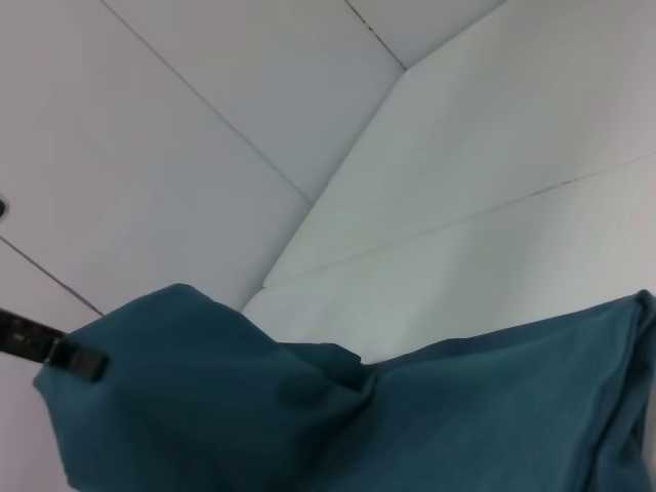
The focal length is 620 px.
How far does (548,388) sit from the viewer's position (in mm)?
369

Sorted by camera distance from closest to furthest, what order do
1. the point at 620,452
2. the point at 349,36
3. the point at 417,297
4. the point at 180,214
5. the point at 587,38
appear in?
the point at 620,452, the point at 417,297, the point at 587,38, the point at 180,214, the point at 349,36

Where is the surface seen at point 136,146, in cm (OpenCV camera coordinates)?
(-31.2, -16.3, 99.0)

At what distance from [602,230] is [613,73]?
239 millimetres

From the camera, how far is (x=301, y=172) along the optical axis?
3.742 ft

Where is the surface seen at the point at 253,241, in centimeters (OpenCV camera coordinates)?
(-13.8, -1.3, 106.9)

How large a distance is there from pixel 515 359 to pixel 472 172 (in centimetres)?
33.7

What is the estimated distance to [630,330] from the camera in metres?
0.354

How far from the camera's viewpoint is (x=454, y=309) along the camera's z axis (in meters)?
0.523

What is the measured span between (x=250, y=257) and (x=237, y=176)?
0.142 metres

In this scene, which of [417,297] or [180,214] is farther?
[180,214]

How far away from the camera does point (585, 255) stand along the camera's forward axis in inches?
17.52

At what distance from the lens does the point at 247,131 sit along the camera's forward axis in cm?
109.6

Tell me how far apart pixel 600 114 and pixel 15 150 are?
771 mm

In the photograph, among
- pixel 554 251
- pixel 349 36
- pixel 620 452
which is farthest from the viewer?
pixel 349 36

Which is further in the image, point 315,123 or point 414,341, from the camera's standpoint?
point 315,123

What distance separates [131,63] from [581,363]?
34.43 inches

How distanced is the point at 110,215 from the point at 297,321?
1.200ft

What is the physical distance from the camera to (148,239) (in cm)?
97.6

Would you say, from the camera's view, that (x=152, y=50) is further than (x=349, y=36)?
No

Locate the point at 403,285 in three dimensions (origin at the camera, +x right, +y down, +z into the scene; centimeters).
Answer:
(7.1, 3.7, 62.8)

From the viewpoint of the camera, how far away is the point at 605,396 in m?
0.334

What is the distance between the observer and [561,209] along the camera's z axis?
51.0 centimetres
